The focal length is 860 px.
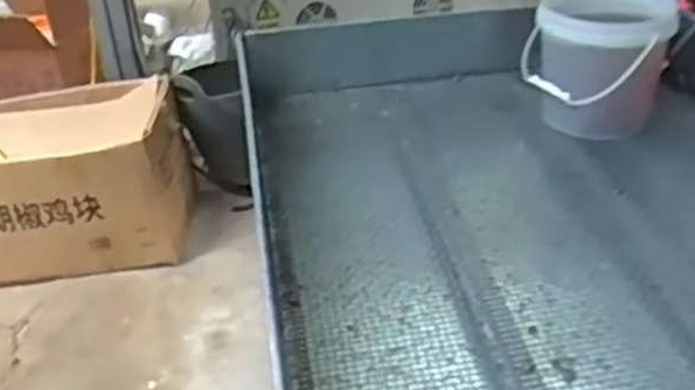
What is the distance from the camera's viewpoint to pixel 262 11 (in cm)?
200.3

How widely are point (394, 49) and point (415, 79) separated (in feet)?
0.240

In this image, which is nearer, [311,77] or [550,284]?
[550,284]

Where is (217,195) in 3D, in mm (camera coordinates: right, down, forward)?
(-272, 1, 1804)

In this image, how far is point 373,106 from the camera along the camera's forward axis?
1581 mm

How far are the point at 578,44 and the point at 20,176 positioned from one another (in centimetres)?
94.3

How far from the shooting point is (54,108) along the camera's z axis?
1.750 metres

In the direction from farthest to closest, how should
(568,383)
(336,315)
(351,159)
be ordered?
(351,159) > (336,315) > (568,383)

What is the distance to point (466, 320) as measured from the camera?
111.0cm

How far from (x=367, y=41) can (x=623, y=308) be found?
711 mm

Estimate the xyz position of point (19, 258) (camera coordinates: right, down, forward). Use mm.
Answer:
(-600, 116, 1573)

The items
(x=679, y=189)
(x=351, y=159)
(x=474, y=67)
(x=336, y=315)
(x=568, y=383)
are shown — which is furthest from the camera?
(x=474, y=67)

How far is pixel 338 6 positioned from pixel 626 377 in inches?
49.21

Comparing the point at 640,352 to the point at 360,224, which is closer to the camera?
the point at 640,352

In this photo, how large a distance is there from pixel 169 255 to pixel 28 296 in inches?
10.71

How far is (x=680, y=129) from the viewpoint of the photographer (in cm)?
141.0

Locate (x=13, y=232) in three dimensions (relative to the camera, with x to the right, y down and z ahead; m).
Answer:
(-0.598, 0.068, 1.538)

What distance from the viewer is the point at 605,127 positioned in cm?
142.6

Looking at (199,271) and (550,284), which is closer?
(550,284)

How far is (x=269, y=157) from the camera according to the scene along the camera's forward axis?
55.49 inches

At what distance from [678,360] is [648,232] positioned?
249mm

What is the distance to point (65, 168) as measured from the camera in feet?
4.779

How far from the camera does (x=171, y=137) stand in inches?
64.15
